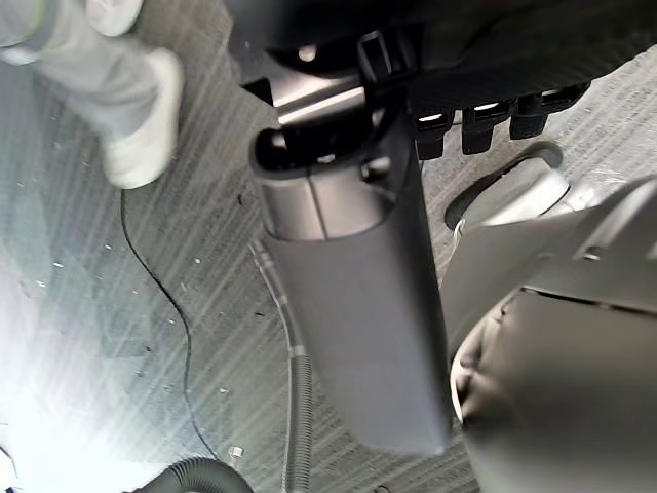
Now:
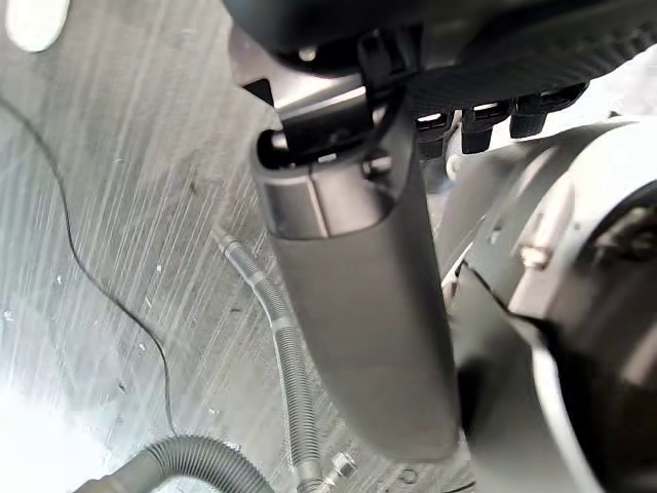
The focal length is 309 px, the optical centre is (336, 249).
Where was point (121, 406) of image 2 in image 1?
[145, 364]
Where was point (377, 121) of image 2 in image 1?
on the gripper
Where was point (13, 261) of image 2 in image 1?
[70, 223]
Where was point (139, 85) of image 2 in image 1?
[205, 90]
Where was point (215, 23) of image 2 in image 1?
hidden
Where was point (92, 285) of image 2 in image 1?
[136, 259]
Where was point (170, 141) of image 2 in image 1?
[226, 150]
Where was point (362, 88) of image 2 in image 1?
moved
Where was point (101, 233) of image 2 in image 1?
[150, 218]
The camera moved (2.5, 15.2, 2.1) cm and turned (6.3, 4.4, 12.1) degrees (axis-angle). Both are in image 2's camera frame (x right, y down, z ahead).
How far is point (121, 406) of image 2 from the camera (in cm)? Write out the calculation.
Same point in image 1: (145, 364)
Lens distortion: small
With the camera's turn undone = (145, 364) rotated by (-6.3, -4.4, -12.1) degrees = (134, 457)
Shift in y = 457 - 406 = 51 px
Pixels from centre = 457 - 249 = 208 px
Depth = (focal length · move down - pixels from centre · move ahead) / shift = (309 · 15.2 - 208 · 2.1) / 51 = (4696.8 - 436.8) / 51 = 4260 / 51 = 83.5 cm
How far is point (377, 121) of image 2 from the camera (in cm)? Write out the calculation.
Same point in image 1: it moves with the camera, so can't triangulate
Depth by eye ≈ 4.9 cm
